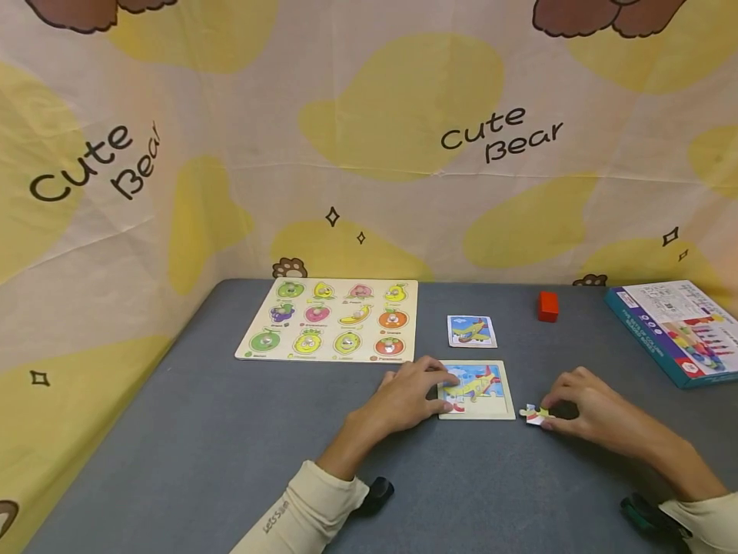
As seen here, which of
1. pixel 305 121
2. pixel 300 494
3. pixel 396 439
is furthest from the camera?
pixel 305 121

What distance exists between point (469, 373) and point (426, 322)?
143 millimetres

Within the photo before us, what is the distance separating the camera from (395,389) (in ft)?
1.526

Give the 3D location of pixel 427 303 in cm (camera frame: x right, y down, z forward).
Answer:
(11.9, 6.1, 73.0)

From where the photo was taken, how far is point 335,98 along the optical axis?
547 millimetres

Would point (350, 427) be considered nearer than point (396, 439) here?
Yes

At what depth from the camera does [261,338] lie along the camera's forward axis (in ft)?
2.204

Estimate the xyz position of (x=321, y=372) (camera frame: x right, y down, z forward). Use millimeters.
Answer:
(-76, 173, 609)

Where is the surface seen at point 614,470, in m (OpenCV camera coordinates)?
(0.318, 0.280, 0.435)

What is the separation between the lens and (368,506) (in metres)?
0.415

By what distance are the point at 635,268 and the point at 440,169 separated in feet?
1.582

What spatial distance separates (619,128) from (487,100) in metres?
0.222

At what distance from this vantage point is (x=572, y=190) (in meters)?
0.600

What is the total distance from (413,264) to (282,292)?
0.275 metres

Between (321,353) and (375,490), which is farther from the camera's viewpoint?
(321,353)

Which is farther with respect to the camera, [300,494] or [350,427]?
[350,427]

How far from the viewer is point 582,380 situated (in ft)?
1.502

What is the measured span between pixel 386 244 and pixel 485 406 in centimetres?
37.2

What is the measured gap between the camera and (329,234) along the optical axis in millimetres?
725

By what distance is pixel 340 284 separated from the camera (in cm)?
78.3

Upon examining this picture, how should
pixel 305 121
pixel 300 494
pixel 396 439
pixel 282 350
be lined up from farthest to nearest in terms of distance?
pixel 282 350 → pixel 305 121 → pixel 396 439 → pixel 300 494

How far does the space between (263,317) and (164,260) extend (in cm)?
20.1

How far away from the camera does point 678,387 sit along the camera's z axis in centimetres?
51.9
